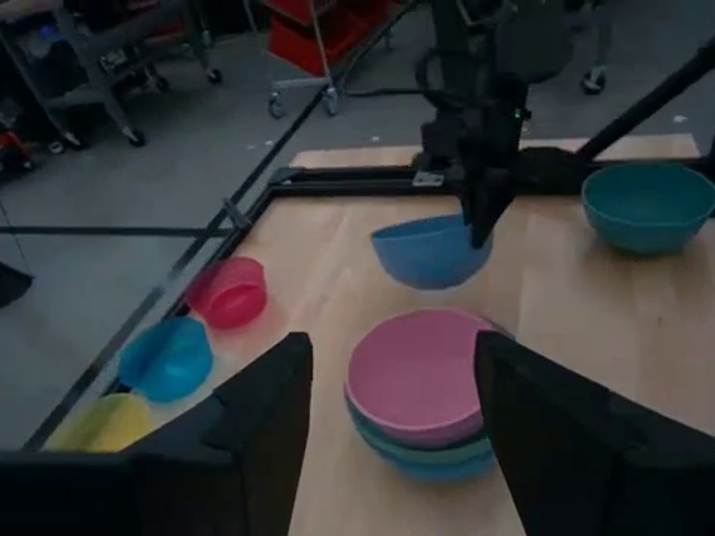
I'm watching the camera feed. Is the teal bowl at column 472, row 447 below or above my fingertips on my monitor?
Below.
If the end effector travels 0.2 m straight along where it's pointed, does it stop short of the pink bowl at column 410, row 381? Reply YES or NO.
YES.
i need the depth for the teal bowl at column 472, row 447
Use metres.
0.400 m.
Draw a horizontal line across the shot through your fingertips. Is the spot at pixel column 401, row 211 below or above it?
Above.
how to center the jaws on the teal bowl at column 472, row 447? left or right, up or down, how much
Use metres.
0.089 m right, 0.217 m down.
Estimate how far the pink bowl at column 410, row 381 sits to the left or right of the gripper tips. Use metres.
0.042 m right.
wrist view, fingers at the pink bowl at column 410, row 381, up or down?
Down.
